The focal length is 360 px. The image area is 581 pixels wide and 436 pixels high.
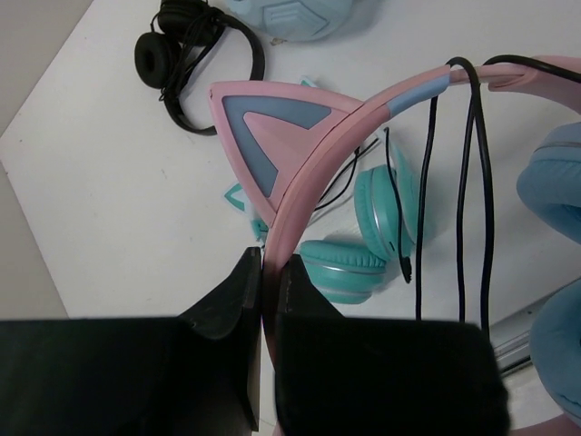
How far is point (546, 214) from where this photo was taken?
0.507 feet

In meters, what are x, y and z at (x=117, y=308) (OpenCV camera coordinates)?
(-0.262, 0.132, 0.537)

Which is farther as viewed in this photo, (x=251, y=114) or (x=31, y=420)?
(x=251, y=114)

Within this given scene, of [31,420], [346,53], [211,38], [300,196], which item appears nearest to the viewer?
[31,420]

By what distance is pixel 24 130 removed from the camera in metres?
0.638

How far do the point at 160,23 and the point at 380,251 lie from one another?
377 millimetres

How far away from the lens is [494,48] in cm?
33.1

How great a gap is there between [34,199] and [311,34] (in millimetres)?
561

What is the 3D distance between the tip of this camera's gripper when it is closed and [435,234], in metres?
0.253

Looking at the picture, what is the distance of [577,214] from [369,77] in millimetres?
279

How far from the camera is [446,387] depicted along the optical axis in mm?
30

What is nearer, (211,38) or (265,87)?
(265,87)

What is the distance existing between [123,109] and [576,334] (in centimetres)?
57.9

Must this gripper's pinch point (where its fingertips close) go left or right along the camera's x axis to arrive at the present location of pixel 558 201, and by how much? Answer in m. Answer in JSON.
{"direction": "right", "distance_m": 0.112}

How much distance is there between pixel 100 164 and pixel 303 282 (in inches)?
21.55

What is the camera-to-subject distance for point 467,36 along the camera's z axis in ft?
1.116

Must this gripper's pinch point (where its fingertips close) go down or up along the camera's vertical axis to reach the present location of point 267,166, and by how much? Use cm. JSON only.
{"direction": "up", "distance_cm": 3.6}

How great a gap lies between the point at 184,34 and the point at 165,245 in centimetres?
27.4

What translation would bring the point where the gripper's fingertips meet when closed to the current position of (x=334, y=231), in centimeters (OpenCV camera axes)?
(5.5, -0.6, 24.6)

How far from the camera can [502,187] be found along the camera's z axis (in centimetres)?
32.8

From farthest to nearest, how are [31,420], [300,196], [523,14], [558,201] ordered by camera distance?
[523,14], [558,201], [300,196], [31,420]

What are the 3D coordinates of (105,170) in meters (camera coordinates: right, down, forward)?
(-0.286, -0.079, 0.549)

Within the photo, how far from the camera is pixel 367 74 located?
0.381 m

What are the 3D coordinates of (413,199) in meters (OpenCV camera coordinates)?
(0.103, -0.018, 0.297)

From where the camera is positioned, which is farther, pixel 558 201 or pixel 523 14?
pixel 523 14

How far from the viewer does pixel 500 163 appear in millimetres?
328

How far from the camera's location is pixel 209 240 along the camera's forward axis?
1.530 ft
